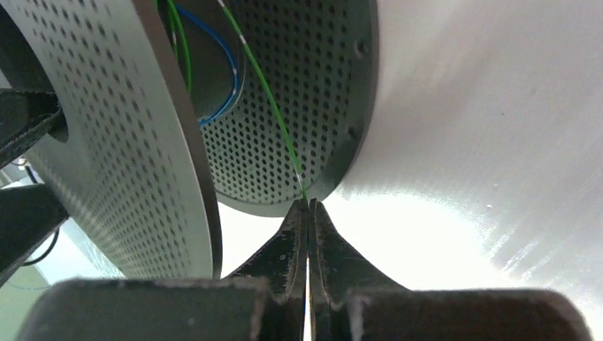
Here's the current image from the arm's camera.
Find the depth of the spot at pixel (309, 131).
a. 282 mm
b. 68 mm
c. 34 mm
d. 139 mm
d
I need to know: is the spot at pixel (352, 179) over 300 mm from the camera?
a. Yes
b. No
b
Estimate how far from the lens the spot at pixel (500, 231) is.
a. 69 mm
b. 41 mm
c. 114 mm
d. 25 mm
c
